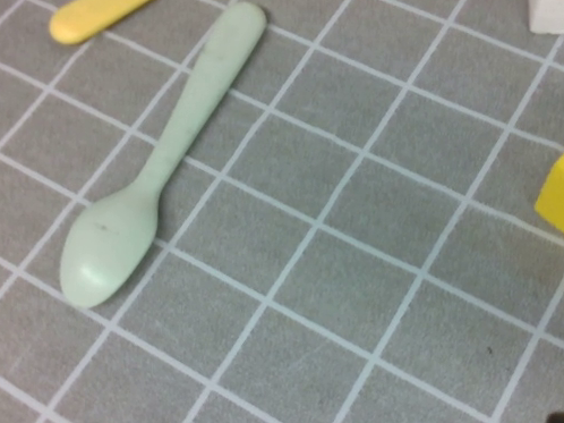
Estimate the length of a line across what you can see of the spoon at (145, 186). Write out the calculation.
Physical size ≈ 15.6 cm
Edge pixels: (67, 299), (265, 16)
Apparent size = √((265 - 67)² + (299 - 16)²) = 345 px
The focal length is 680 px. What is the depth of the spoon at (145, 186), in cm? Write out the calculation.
Depth = focal length × physical size / apparent size = 680 × 15.6 / 345 = 30.7 cm
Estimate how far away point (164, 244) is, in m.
0.285
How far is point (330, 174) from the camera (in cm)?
29.3
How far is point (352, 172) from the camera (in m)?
0.293
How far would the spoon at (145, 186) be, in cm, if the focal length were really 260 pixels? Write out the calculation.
Depth = focal length × physical size / apparent size = 260 × 15.6 / 345 = 11.8 cm
